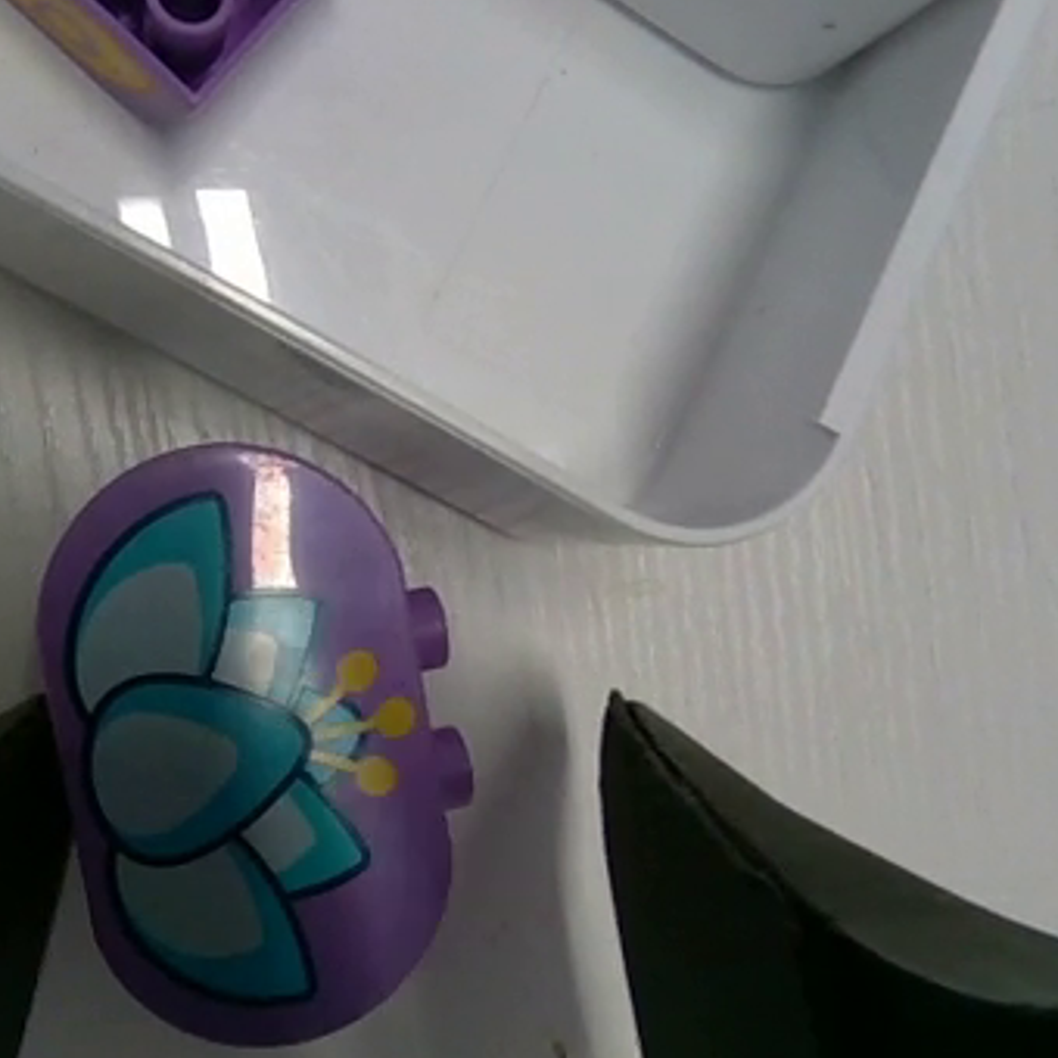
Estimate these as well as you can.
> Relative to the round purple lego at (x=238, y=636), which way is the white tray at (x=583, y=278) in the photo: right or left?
right
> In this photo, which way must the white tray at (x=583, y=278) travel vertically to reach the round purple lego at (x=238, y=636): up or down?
down
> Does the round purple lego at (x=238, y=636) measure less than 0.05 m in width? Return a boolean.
true
